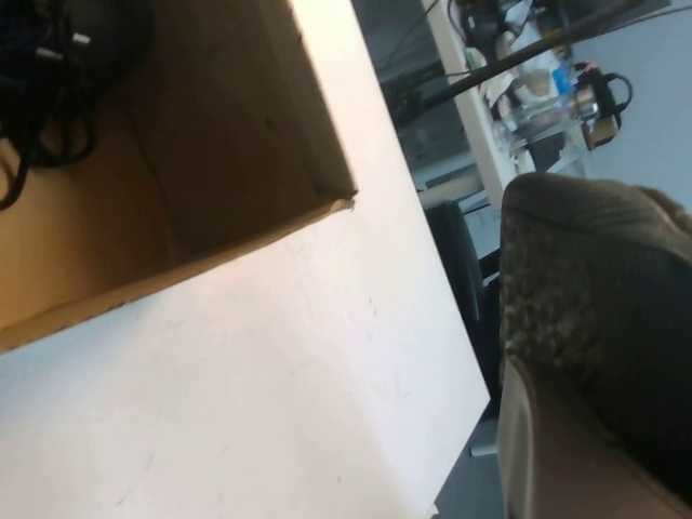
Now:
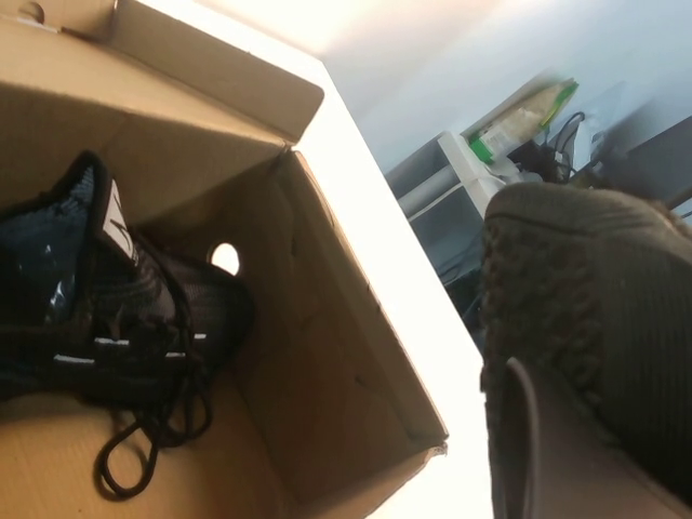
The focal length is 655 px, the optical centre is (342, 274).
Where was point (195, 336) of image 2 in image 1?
[74, 37]
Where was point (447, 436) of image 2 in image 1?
[356, 192]
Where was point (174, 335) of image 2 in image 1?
[47, 25]
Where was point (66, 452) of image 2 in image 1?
out of view
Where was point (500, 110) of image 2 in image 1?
out of view
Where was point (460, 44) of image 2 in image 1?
out of view
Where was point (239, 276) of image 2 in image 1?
out of view
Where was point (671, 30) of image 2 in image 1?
out of view
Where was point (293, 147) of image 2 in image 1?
out of view
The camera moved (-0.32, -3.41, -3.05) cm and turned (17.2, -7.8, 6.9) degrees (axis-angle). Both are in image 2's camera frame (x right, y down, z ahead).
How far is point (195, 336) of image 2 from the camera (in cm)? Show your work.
Same point in image 1: (74, 37)
Lens distortion: small
Without the rotation = (74, 37) rotated by (-17.2, 7.8, -6.9) degrees = (172, 274)
Disparity in y = 274 − 336 = -62 px
Pixels from centre = 274 − 274 = 0 px
Depth = (focal length × move down − pixels from centre × move ahead) / disparity = (655 × (-3.41) − 0 × (-3.05)) / (-62) = (-2233.55 − 0) / (-62) = -2233.55 / (-62) = 36.0 cm
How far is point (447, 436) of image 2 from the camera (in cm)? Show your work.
Same point in image 1: (356, 192)
Lens distortion: small
Without the rotation = (356, 192) rotated by (-17.2, 7.8, -6.9) degrees = (449, 384)
Disparity in y = 384 − 436 = -52 px
Pixels from centre = 384 − 274 = 110 px
Depth = (focal length × move down − pixels from centre × move ahead) / disparity = (655 × (-3.41) − 110 × (-3.05)) / (-52) = (-2233.55 − (-335.5)) / (-52) = -1898.05 / (-52) = 36.5 cm
